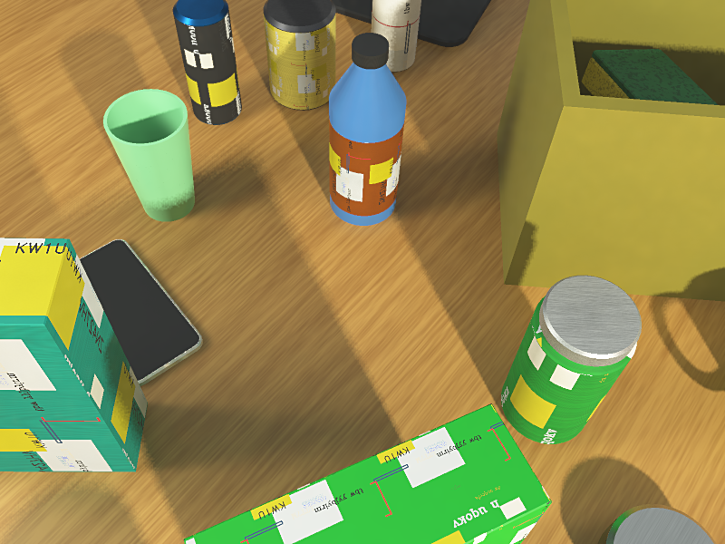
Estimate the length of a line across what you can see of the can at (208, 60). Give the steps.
Physical size: about 5.0 cm
Edges: (184, 64), (235, 57)
Apparent size = sqrt((235 - 184)^2 + (64 - 57)^2) = 51 px
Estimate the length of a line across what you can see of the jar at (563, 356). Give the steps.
Physical size: about 7.0 cm
Edges: (526, 331), (610, 387)
Apparent size = sqrt((610 - 526)^2 + (387 - 331)^2) = 101 px
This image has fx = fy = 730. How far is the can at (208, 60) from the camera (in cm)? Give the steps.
Depth = focal length * physical size / apparent size = 730 * 5.0 / 51 = 71.6 cm
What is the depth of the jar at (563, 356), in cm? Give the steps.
Depth = focal length * physical size / apparent size = 730 * 7.0 / 101 = 50.6 cm
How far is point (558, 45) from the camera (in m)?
0.549
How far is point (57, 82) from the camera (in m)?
0.831
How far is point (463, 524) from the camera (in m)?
0.353
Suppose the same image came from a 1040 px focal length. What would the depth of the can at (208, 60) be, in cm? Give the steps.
Depth = focal length * physical size / apparent size = 1040 * 5.0 / 51 = 102.0 cm
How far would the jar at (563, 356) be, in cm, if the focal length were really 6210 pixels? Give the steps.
Depth = focal length * physical size / apparent size = 6210 * 7.0 / 101 = 430.4 cm
